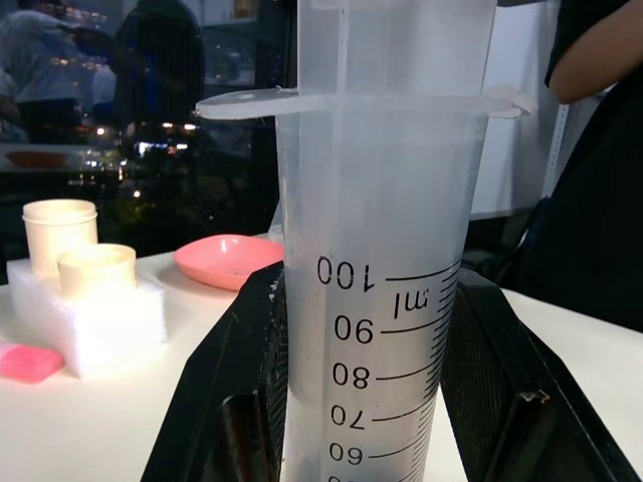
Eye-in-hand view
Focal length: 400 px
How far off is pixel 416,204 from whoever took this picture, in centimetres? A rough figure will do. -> Around 6 cm.
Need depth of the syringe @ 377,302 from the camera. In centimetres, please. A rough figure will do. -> The depth is 7 cm.
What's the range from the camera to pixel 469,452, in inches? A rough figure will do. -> Roughly 3 in.
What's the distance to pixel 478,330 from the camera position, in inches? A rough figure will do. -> Estimated at 3 in.
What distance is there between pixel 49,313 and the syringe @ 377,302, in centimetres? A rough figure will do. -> Roughly 36 cm in a straight line.
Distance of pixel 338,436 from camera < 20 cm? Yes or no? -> Yes.
